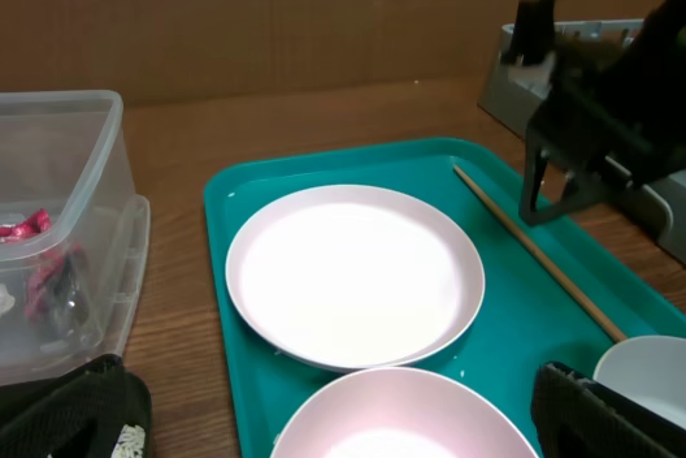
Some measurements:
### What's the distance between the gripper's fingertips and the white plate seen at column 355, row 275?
Around 22.5 cm to the white plate seen at column 355, row 275.

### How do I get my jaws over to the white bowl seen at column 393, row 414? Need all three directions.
The white bowl seen at column 393, row 414 is 3.2 cm right, 10.7 cm down and 8.0 cm forward.

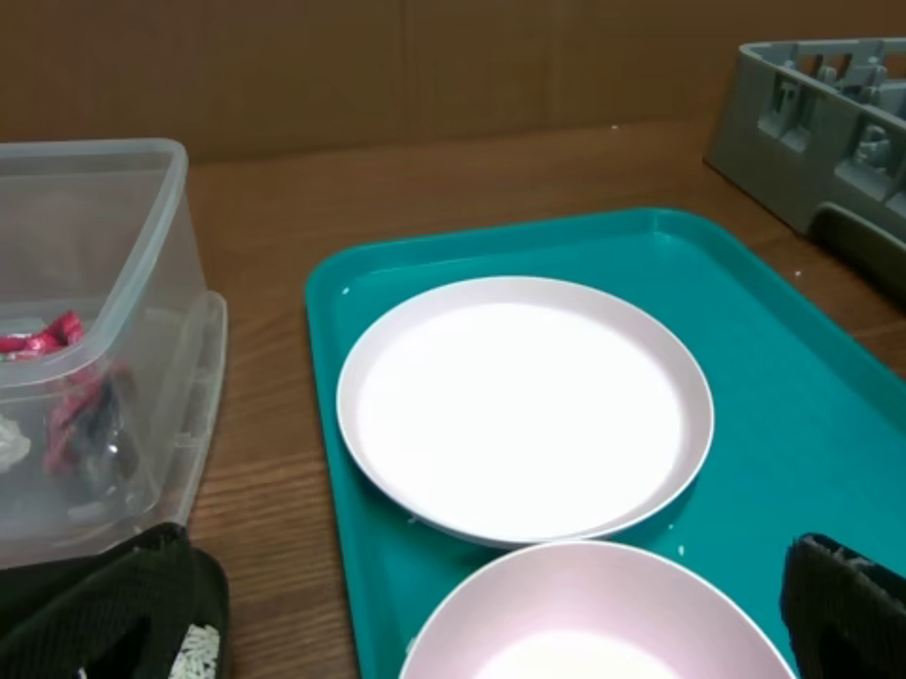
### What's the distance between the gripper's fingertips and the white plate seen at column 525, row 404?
Around 22.7 cm to the white plate seen at column 525, row 404.

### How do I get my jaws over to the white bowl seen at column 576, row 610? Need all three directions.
The white bowl seen at column 576, row 610 is 3.0 cm right, 10.6 cm down and 8.0 cm forward.

